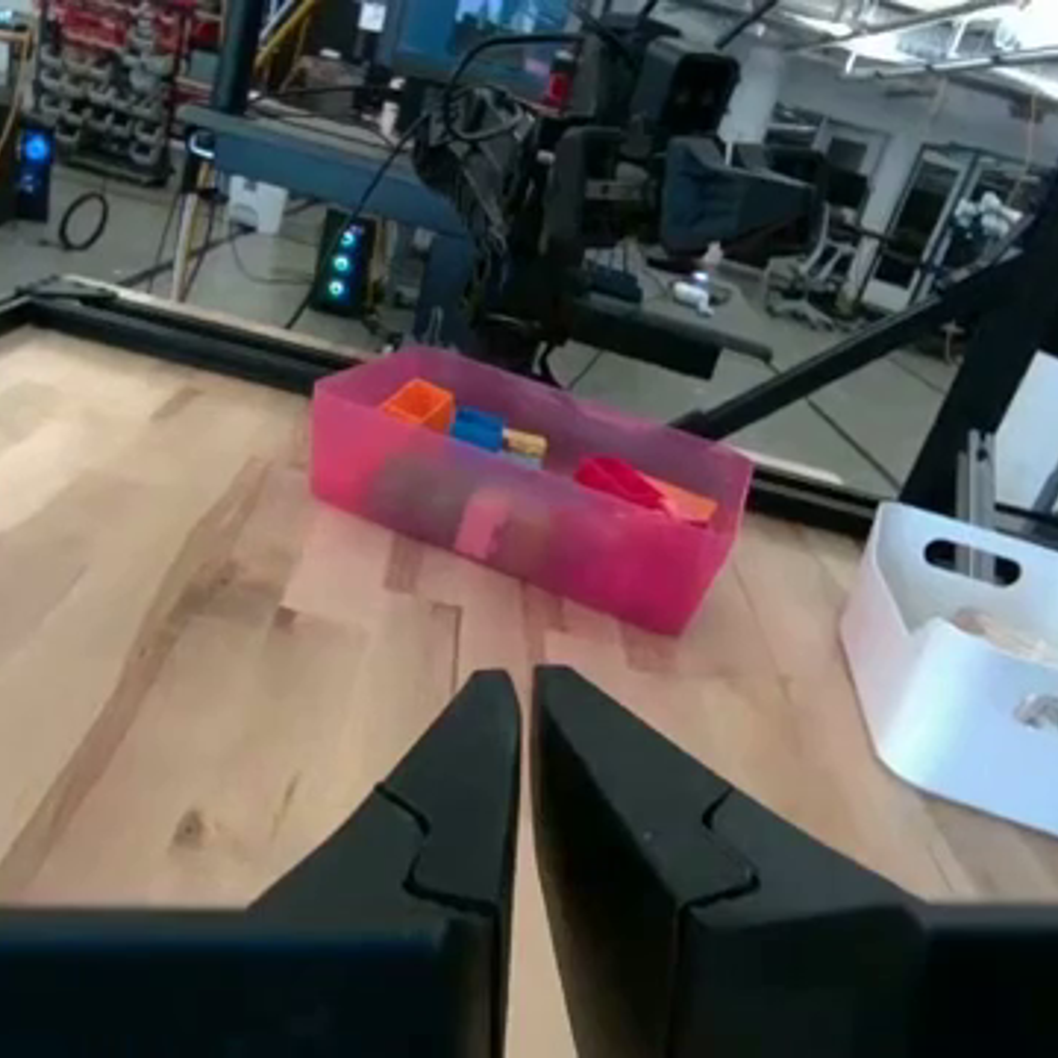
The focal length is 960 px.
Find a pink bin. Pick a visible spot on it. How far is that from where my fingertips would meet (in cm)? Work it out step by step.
Where the fingertips would meet: at (528, 704), depth ≈ 11.0 cm
Pink bin: at (598, 548), depth ≈ 52.1 cm
Forward = object depth − fingertip depth = 52.1 − 11.0 = 41.1 cm
Right of the fingertips ≈ 7.6 cm
Down from the fingertips ≈ -1.4 cm
Distance = √(forward² + right² + down²) = √(41.1² + 7.6² + (-1.4)²) = 41.8 cm
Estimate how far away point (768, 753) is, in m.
0.439
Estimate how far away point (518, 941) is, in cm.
30.2
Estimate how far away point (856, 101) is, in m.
3.834
